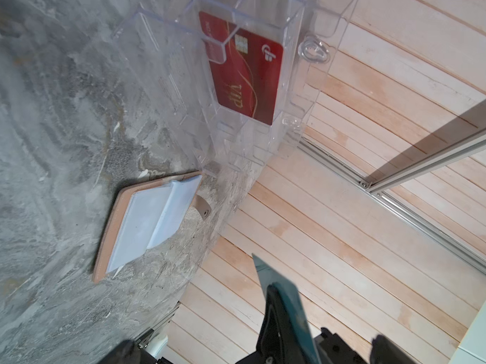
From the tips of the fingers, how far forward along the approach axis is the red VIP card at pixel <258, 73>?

5.4 in.

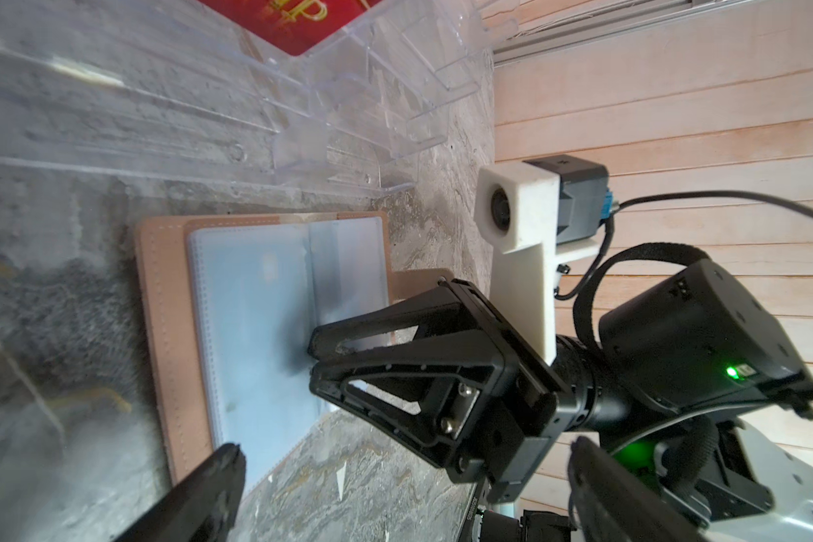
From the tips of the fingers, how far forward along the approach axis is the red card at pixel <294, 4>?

2.5 in.

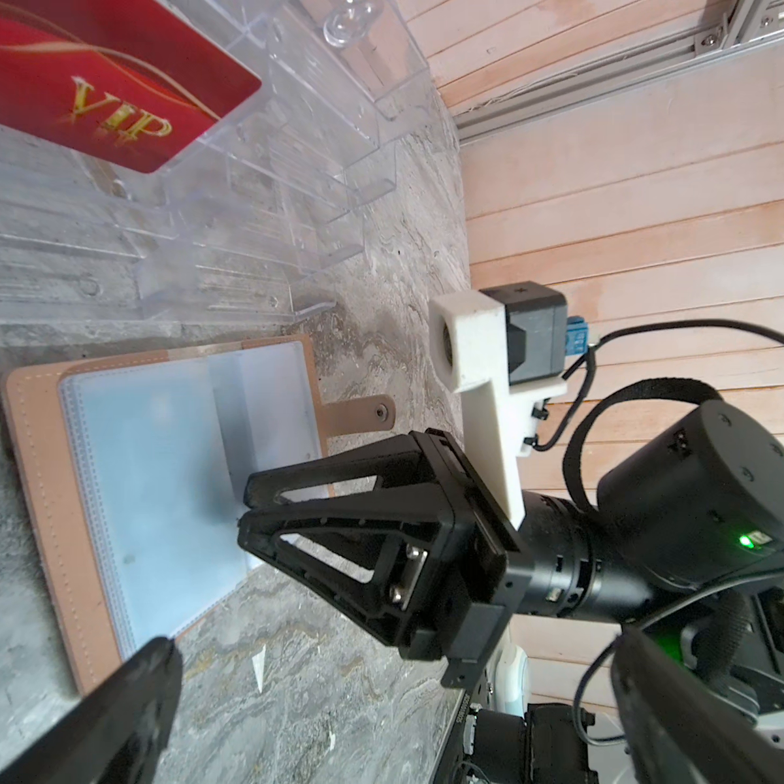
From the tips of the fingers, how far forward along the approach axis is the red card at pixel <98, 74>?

2.5 in.

